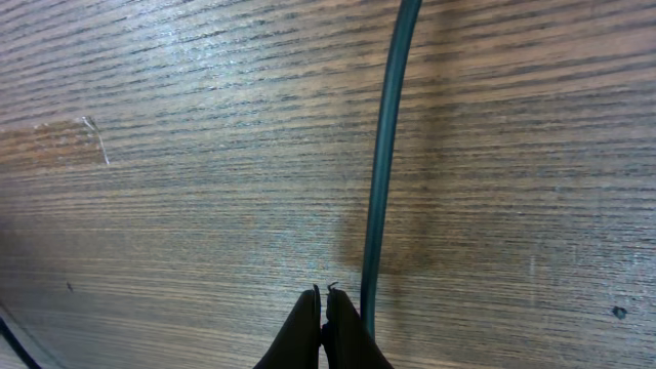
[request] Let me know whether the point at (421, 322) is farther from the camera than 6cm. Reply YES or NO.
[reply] YES
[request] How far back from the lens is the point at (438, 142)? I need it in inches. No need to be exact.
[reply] 3in
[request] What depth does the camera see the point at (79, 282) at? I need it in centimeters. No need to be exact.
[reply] 15cm
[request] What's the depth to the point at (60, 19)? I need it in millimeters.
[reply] 102mm
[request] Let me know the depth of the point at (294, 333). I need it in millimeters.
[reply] 67mm
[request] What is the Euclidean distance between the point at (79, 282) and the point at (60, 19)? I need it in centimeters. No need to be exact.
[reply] 11cm
